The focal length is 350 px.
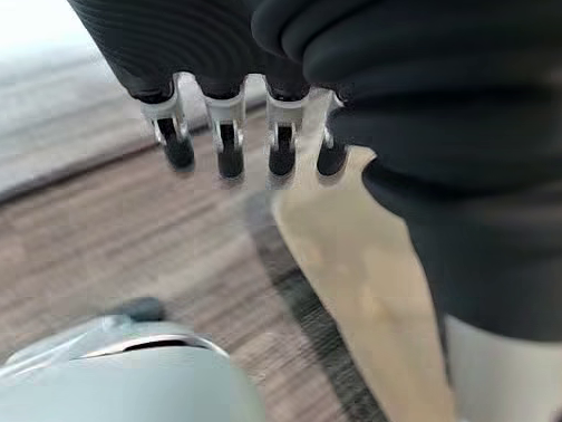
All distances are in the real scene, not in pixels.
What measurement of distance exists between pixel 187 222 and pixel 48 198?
23.4cm

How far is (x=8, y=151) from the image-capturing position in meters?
0.601

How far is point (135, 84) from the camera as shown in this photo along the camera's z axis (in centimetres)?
11.2

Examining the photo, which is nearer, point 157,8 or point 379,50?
point 379,50

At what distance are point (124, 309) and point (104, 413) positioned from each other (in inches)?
16.72

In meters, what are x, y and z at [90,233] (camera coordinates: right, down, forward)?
(-0.320, 0.039, 0.581)

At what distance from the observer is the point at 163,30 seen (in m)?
0.087

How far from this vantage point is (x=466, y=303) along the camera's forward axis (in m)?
0.063

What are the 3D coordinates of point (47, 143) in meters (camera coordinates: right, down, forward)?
(-0.417, -0.120, 0.623)

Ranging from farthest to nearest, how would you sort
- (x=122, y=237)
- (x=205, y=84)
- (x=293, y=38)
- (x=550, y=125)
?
(x=122, y=237) → (x=205, y=84) → (x=293, y=38) → (x=550, y=125)

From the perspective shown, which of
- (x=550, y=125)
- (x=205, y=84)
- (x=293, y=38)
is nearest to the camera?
(x=550, y=125)

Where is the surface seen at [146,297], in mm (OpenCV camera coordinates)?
(-219, 141, 557)

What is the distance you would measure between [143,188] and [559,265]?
2.139 feet

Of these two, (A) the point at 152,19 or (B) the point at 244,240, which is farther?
(B) the point at 244,240

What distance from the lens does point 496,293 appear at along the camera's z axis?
0.059 m

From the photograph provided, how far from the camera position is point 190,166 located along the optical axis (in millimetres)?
191

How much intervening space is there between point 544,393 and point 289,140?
0.146 meters

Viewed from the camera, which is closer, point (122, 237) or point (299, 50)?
point (299, 50)

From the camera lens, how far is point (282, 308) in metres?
0.591

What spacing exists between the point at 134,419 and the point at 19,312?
0.491 meters

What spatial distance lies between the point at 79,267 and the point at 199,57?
0.568 m

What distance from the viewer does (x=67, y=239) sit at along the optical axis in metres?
0.570

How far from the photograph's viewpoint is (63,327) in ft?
1.704
